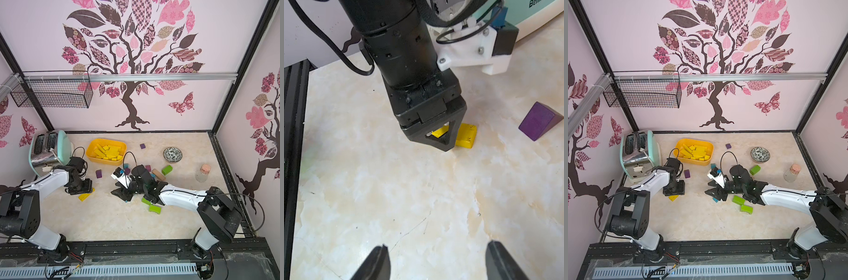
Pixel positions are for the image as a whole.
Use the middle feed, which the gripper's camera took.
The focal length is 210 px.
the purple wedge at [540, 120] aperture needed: 33 millimetres.
